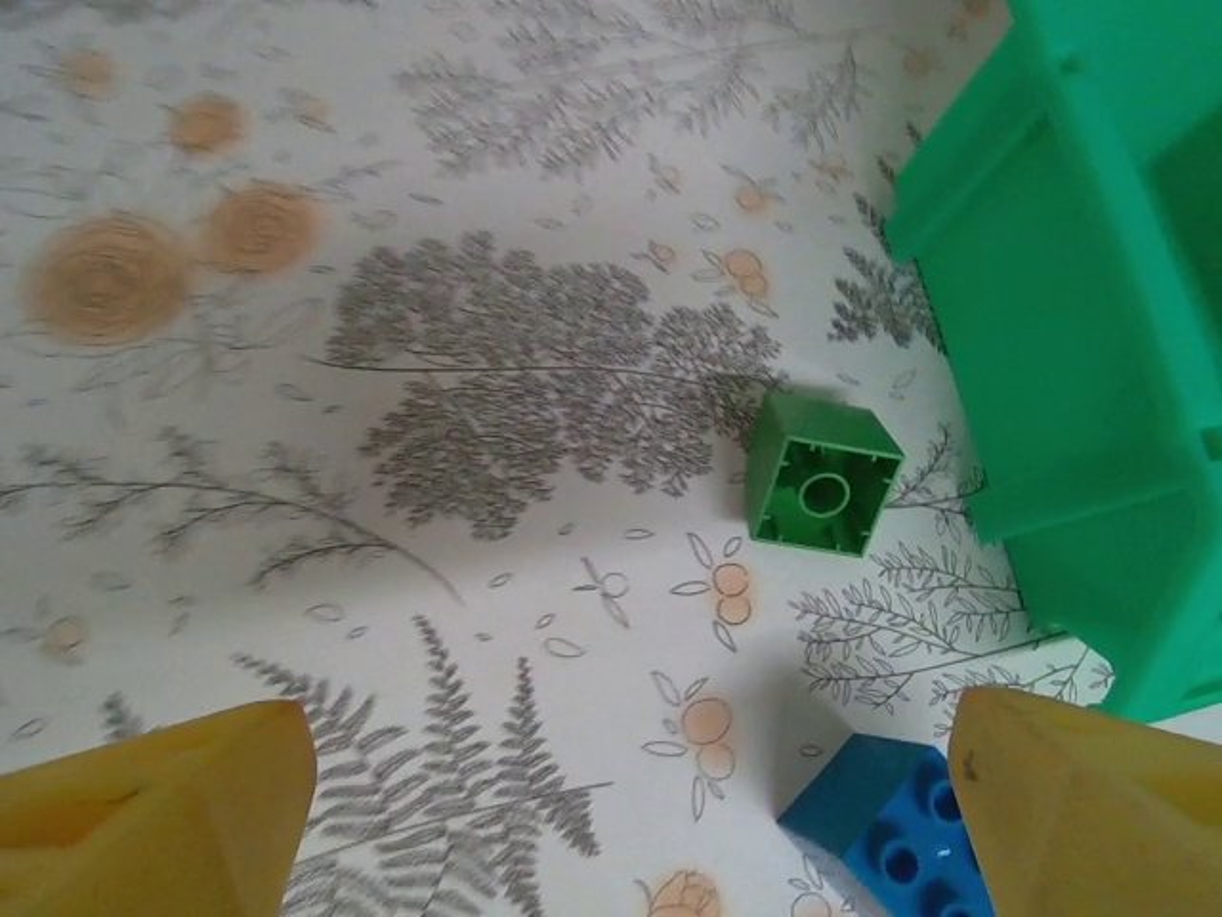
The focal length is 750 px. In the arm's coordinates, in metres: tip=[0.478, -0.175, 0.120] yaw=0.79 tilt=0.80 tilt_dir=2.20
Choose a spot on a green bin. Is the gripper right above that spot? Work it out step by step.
Green bin: at (1089, 325)
Where the gripper would land: (569, 725)
Gap right in the image ≈ 0.114 m
Gap up in the image ≈ 0.084 m
Image right, in the arm's axes = (cos(yaw), sin(yaw)) = (cos(0.79), sin(0.79)) = (0.704, 0.710)
Image up, in the arm's axes = (-sin(yaw), cos(yaw)) = (-0.710, 0.704)
Move = gap right × image right + gap up × image up = 0.114 × (0.704, 0.710) + 0.084 × (-0.710, 0.704) = (0.021, 0.140) m
Target = tip + move = (0.478, -0.175) + (0.021, 0.140) = (0.499, -0.035) m
Distance to move = √(0.021² + 0.140²) = 0.142 m
Lined up (within 0.02 m)? 0.142 ≥ 0.02, so no
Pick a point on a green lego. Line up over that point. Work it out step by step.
Green lego: at (821, 472)
Where the gripper would land: (569, 725)
Gap right in the image ≈ 0.061 m
Gap up in the image ≈ 0.059 m
Image right, in the arm's axes = (cos(yaw), sin(yaw)) = (cos(0.79), sin(0.79)) = (0.704, 0.710)
Image up, in the arm's axes = (-sin(yaw), cos(yaw)) = (-0.710, 0.704)
Move = gap right × image right + gap up × image up = 0.061 × (0.704, 0.710) + 0.059 × (-0.710, 0.704) = (0.001, 0.085) m
Target = tip + move = (0.478, -0.175) + (0.001, 0.085) = (0.479, -0.090) m
Distance to move = √(0.001² + 0.085²) = 0.085 m
Already lined up (within 0.02 m)? 0.085 ≥ 0.02, so no
